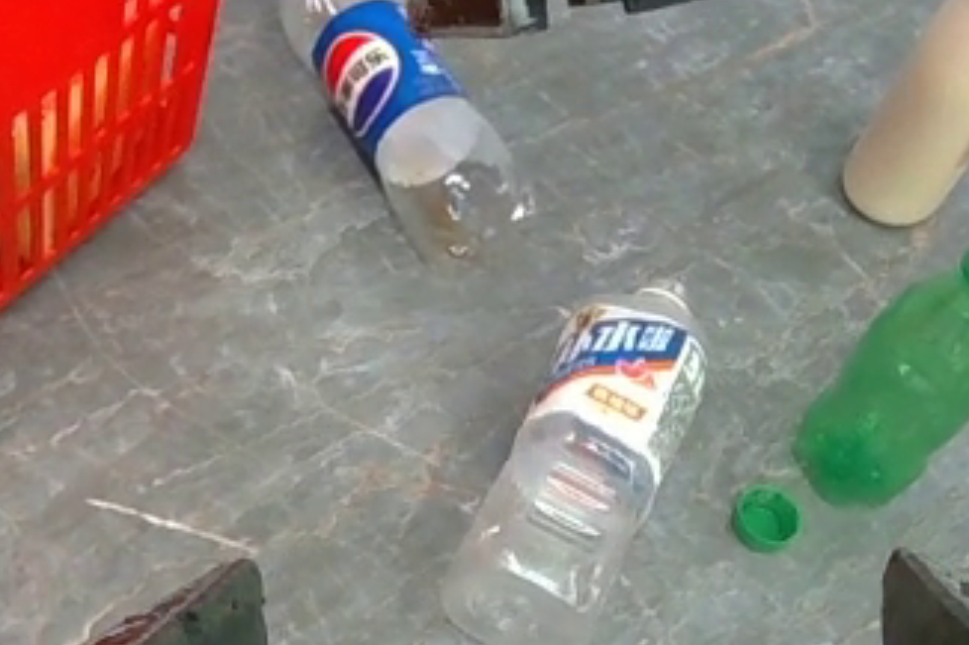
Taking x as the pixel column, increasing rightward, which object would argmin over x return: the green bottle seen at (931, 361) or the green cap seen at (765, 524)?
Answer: The green cap
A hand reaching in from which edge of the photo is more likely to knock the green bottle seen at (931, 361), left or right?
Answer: Right
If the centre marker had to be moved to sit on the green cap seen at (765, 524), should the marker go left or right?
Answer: Right
